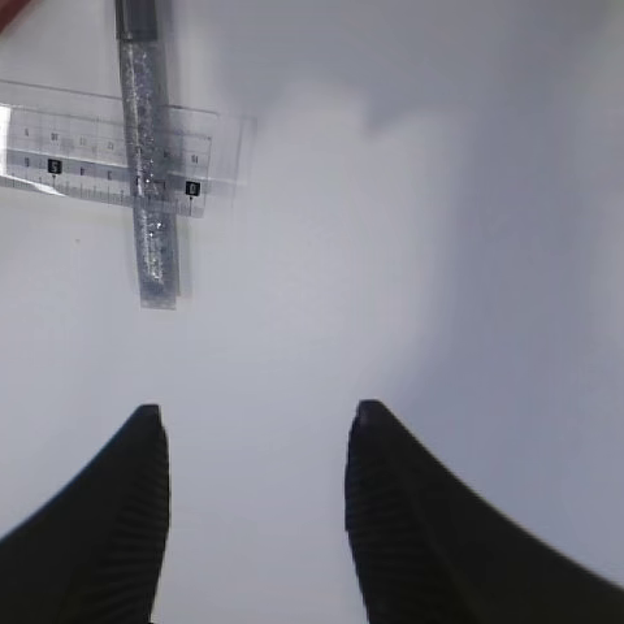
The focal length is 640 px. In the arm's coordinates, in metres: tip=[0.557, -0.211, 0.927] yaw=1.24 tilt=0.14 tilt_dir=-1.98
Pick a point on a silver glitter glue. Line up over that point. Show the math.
Silver glitter glue: at (148, 170)
Going straight down, the gripper lands at: (295, 216)
Offset right in the image ≈ -0.052 m
Offset up in the image ≈ 0.018 m
Image right, in the arm's axes = (cos(yaw), sin(yaw)) = (cos(1.24), sin(1.24)) = (0.325, 0.946)
Image up, in the arm's axes = (-sin(yaw), cos(yaw)) = (-0.946, 0.325)
Move = offset right × image right + offset up × image up = -0.052 × (0.325, 0.946) + 0.018 × (-0.946, 0.325) = (-0.034, -0.043) m
Goal = tip + move = (0.557, -0.211) + (-0.034, -0.043) = (0.523, -0.254) m
Length of the move = √((-0.034)² + (-0.043)²) = 0.055 m
Lined up before moving (within 0.02 m)? 0.055 ≥ 0.02, so no
